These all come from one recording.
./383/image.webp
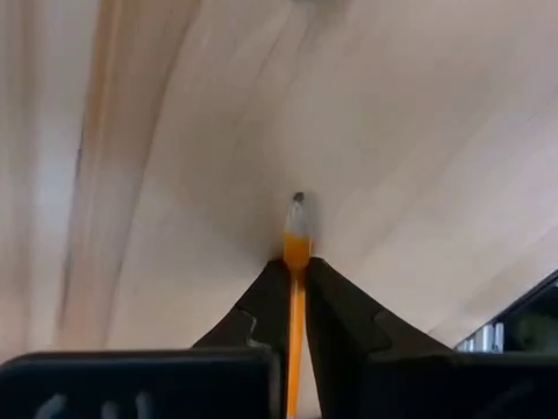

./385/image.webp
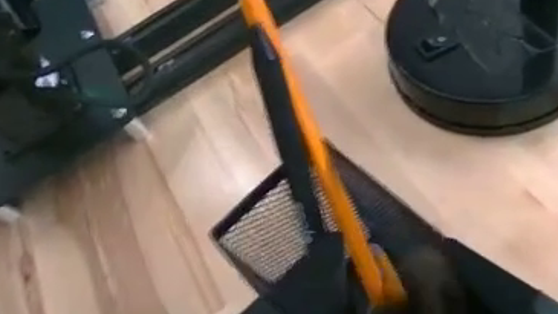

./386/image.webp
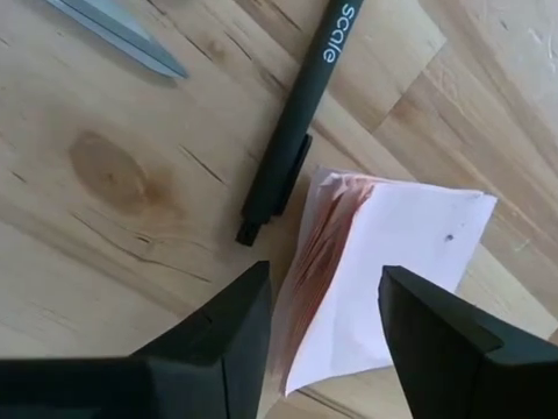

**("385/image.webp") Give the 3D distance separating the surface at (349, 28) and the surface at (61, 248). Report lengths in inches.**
9.5

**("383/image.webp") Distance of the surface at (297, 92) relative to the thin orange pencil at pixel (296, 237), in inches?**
1.6

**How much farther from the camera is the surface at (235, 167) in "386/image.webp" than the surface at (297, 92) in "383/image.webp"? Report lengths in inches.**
2.3

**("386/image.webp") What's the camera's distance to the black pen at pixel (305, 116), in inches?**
4.8

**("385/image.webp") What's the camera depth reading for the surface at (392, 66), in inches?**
11.5

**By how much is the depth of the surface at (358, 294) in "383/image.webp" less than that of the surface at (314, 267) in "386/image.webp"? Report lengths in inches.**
1.5

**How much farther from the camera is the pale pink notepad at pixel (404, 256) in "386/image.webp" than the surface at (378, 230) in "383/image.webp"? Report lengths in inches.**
0.9

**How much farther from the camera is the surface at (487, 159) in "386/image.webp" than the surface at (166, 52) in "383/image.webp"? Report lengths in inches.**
3.6

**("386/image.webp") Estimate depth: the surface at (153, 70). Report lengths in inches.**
4.5

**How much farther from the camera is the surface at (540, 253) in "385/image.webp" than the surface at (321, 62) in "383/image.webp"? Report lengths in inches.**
6.0

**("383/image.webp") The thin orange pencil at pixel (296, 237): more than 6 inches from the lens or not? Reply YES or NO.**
NO.

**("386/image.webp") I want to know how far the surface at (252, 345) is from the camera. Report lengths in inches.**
3.1

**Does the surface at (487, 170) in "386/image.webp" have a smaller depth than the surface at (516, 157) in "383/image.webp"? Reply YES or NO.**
NO.

